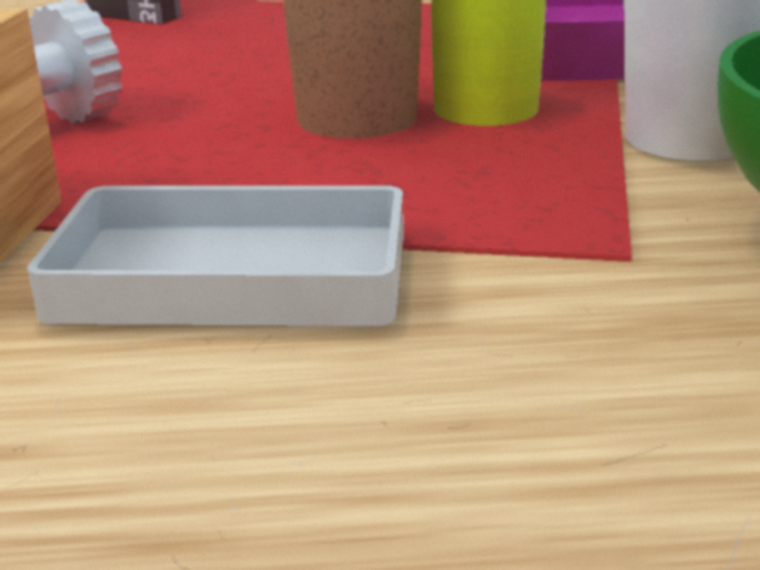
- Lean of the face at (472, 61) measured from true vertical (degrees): 1
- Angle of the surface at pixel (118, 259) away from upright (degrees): 90
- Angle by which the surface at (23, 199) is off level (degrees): 90
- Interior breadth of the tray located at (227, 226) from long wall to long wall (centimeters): 5.6
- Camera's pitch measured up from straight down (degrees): 62
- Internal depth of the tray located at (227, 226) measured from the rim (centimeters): 1.3
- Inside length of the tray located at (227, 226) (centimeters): 9.4
